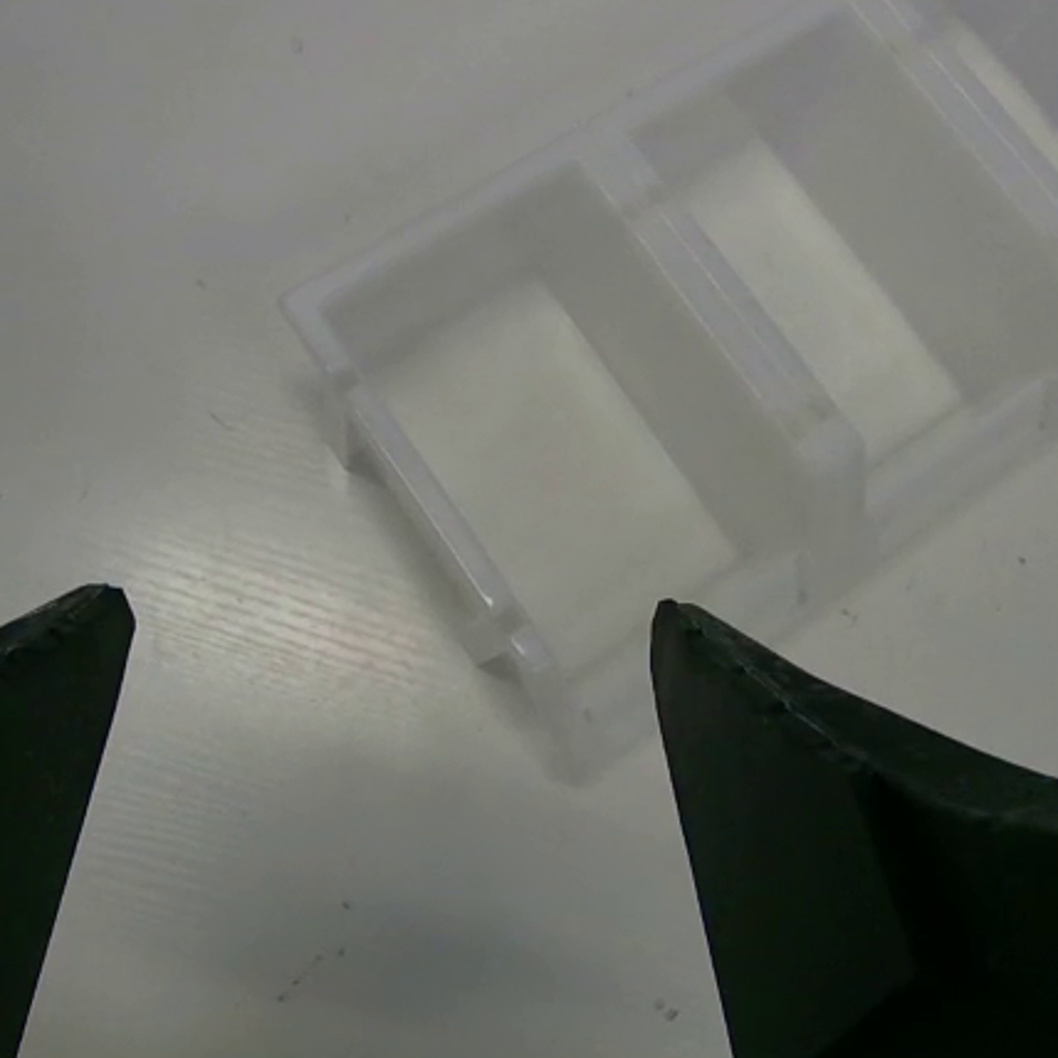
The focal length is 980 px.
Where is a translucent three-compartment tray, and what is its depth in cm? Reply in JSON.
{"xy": [723, 344], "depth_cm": 30.9}
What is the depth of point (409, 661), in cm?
35.9
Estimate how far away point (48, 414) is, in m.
0.368
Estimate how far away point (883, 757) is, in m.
0.084
